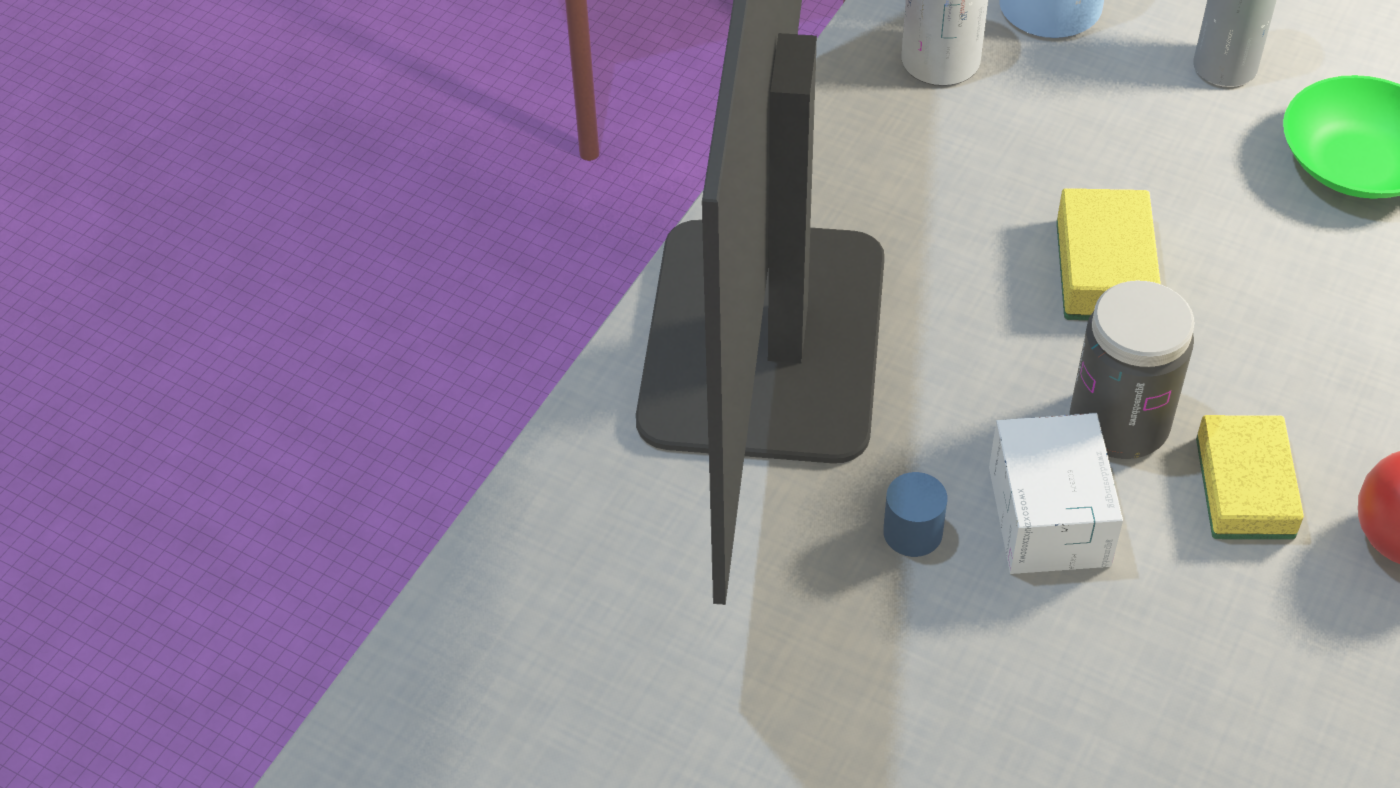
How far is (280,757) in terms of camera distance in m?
1.310

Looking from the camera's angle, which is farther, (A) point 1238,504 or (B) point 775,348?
(B) point 775,348

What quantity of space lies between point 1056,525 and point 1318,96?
507 mm

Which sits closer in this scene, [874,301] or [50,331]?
[874,301]

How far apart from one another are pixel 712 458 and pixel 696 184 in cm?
166.0

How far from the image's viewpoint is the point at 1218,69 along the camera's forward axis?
5.434ft

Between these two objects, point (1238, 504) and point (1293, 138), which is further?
point (1293, 138)

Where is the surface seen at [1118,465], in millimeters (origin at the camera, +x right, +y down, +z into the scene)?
(297, 51, 1439)

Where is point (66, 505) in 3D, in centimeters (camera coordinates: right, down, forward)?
(-76.8, 13.5, 245.8)

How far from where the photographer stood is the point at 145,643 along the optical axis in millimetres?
2336

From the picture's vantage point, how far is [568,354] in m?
2.588

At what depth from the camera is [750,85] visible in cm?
112.4

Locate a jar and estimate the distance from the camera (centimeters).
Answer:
(1134, 366), 136.1 centimeters

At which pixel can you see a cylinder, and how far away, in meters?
[915,514], 1.365 meters

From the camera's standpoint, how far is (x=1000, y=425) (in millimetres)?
1392

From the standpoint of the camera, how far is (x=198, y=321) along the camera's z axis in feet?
8.644

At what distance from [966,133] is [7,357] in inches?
57.97

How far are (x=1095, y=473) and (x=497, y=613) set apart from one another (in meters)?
0.415

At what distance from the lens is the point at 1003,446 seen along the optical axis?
1381 millimetres
